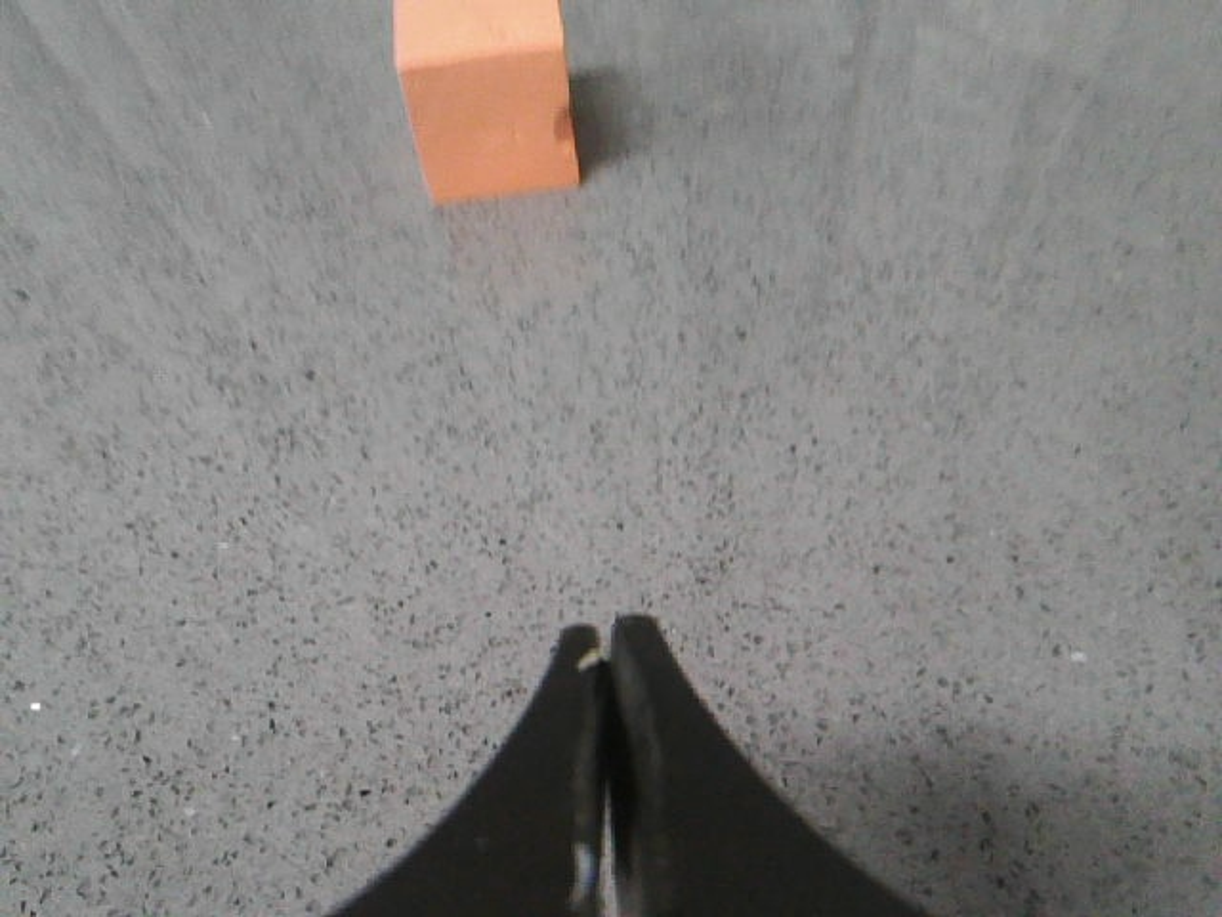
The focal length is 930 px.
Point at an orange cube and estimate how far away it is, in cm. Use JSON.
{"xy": [482, 67], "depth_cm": 32.0}
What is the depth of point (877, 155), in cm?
34.3
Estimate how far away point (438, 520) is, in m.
0.268
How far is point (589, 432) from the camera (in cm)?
28.1
